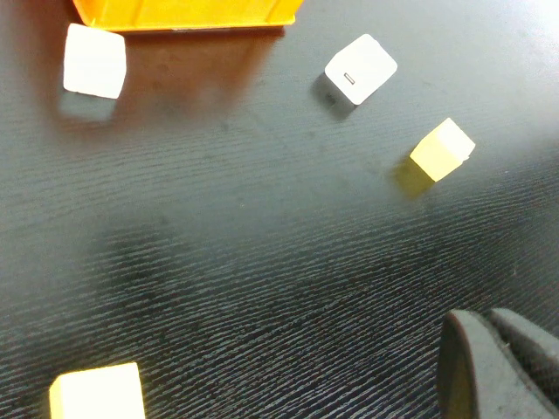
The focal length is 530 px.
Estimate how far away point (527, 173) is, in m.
0.577
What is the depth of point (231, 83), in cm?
43.7
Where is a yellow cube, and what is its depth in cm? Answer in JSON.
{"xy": [107, 393], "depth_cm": 24.7}
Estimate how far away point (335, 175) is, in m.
0.440
